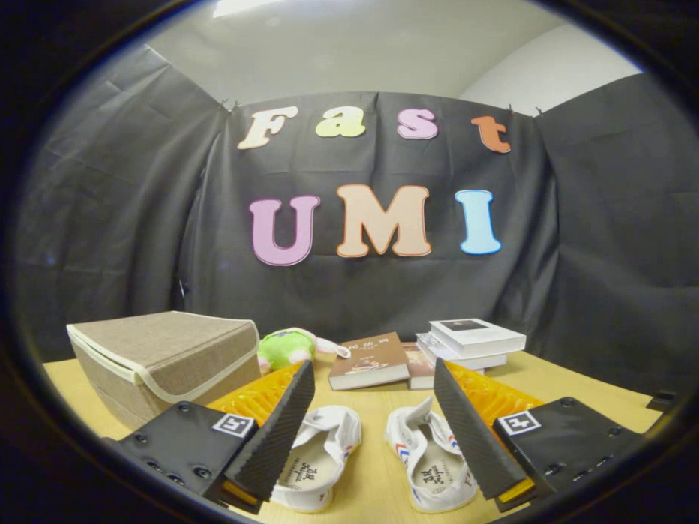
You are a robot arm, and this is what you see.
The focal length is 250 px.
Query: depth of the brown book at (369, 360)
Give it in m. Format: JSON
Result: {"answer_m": 0.490}
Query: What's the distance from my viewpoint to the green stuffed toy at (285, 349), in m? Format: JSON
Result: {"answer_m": 0.485}
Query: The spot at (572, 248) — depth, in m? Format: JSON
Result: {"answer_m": 0.737}
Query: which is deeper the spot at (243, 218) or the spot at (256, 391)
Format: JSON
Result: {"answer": "spot at (243, 218)"}
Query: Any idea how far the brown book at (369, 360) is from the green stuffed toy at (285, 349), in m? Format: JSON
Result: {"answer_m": 0.183}
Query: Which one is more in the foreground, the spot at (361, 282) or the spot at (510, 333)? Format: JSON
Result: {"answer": "spot at (510, 333)"}
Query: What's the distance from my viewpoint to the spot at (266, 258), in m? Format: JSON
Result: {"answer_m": 0.982}
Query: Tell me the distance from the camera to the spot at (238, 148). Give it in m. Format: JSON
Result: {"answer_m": 1.027}
